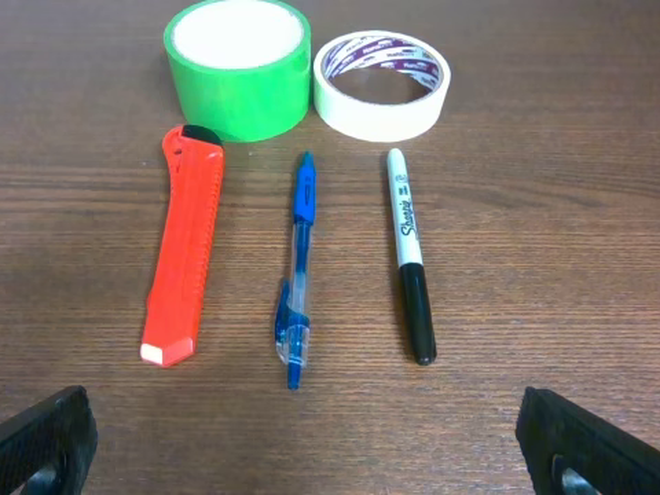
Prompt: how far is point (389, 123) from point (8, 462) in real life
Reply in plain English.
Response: 25.5 cm

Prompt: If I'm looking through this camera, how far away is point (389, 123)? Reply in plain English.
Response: It's 27.9 cm away.

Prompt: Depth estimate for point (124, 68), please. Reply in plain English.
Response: 32.5 cm.

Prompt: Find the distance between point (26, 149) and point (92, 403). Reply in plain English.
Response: About 18.0 cm.

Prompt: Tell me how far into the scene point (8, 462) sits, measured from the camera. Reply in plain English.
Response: The depth is 6.6 cm.

